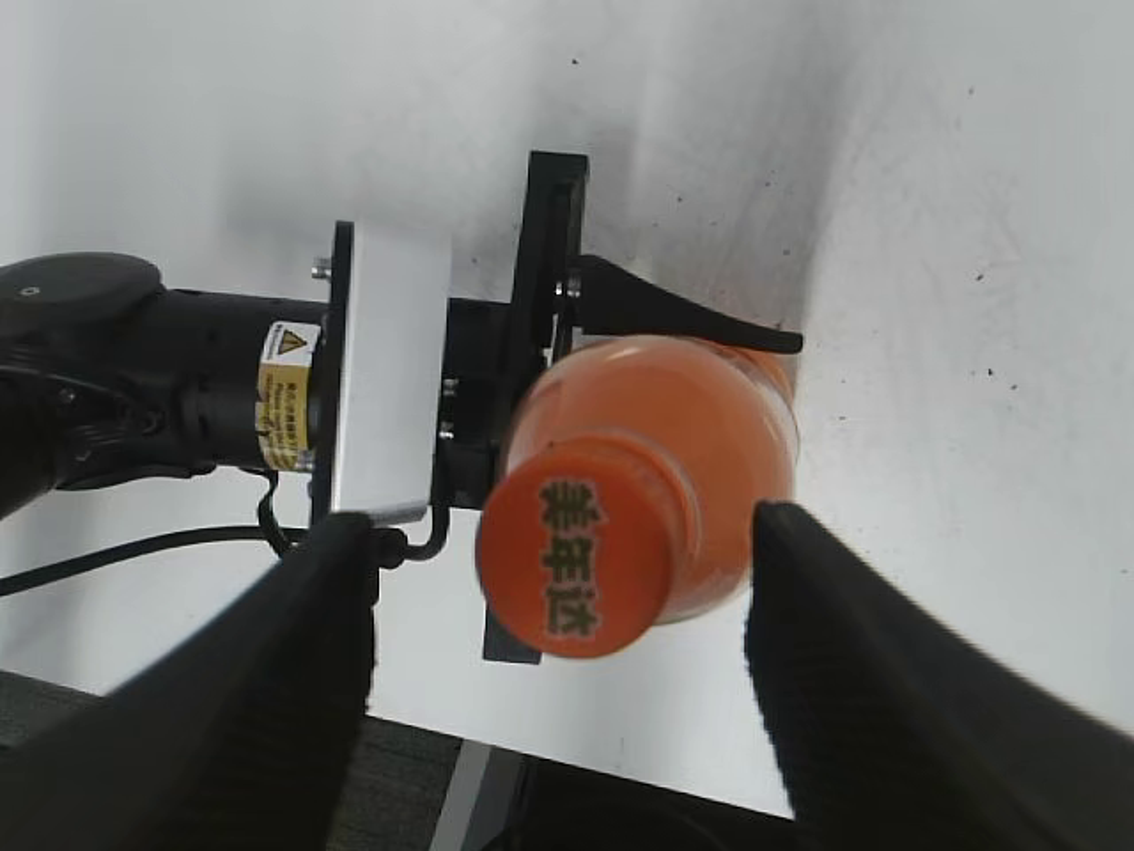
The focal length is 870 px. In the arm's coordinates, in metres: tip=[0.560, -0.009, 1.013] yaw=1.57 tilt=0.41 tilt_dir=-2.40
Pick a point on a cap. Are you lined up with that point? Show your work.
Cap: pixel (571, 548)
Where the gripper would land: (562, 575)
Gap right in the image: about 0.001 m
Gap up in the image: about 0.004 m
Image right, in the arm's axes = (cos(yaw), sin(yaw)) = (cos(1.57), sin(1.57)) = (0.001, 1.000)
Image up, in the arm's axes = (-sin(yaw), cos(yaw)) = (-1.000, 0.001)
Move = gap right * image right + gap up * image up = 0.001 * (0.001, 1.000) + 0.004 * (-1.000, 0.001) = (-0.004, 0.001) m
Goal = tip + move = (0.560, -0.009) + (-0.004, 0.001) = (0.556, -0.008) m
Length of the move = sqrt((-0.004)^2 + 0.001^2) = 0.004 m
Lined up (within 0.02 m)? 0.004 < 0.02, so yes
